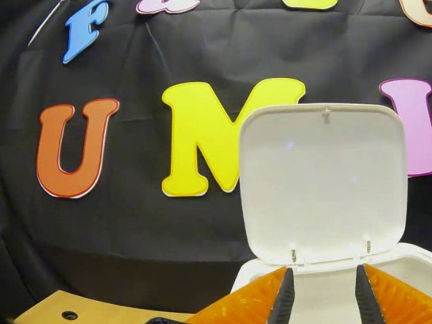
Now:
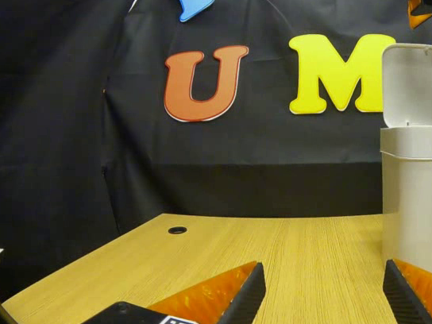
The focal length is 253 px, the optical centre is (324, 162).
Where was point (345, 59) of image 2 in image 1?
[233, 117]
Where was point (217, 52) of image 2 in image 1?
[86, 107]
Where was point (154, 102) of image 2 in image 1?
[29, 168]
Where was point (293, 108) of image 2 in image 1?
[166, 188]
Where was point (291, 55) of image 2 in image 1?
[164, 112]
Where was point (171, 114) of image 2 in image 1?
[43, 186]
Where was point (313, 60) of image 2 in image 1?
[190, 120]
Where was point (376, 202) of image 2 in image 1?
hidden
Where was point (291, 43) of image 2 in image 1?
[166, 95]
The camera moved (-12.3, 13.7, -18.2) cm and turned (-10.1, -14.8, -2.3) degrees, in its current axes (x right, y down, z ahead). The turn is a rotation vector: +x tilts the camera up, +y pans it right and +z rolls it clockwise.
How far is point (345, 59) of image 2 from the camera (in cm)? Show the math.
Same point in image 1: (233, 117)
Lens distortion: too large to triangulate
Depth ≈ 72.1 cm
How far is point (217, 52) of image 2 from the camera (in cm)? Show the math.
Same point in image 1: (86, 107)
Lens distortion: too large to triangulate
Depth ≈ 68.7 cm
